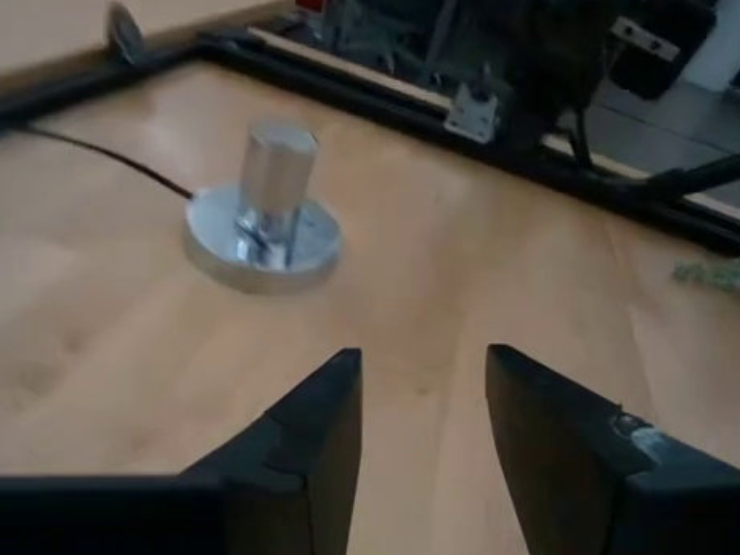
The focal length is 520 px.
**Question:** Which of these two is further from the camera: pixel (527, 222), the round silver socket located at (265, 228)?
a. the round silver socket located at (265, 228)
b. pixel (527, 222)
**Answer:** b

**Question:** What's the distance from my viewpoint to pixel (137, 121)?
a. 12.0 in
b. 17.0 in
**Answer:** b

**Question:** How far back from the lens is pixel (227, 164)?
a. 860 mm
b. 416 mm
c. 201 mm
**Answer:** b

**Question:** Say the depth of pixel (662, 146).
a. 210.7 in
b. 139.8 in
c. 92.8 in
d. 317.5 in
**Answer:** b

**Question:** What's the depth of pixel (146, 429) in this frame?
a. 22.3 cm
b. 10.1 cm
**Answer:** a

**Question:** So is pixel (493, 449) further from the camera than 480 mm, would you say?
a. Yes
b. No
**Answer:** b

